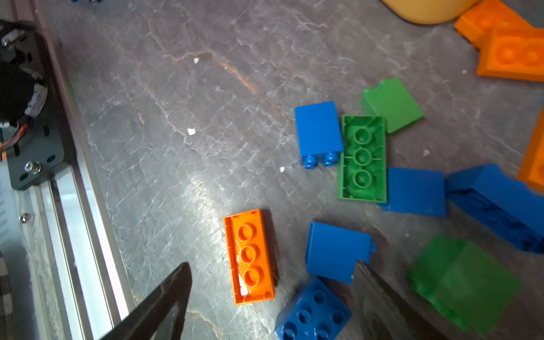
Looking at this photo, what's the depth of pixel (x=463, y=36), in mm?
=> Around 176mm.
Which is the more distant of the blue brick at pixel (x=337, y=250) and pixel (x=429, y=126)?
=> Pixel (x=429, y=126).
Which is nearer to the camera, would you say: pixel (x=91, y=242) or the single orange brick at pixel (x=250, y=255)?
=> The single orange brick at pixel (x=250, y=255).
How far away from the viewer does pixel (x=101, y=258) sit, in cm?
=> Around 18.5cm.
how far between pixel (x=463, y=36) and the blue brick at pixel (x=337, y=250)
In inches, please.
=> Around 8.5in.
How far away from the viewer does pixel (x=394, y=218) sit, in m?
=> Around 0.155m.
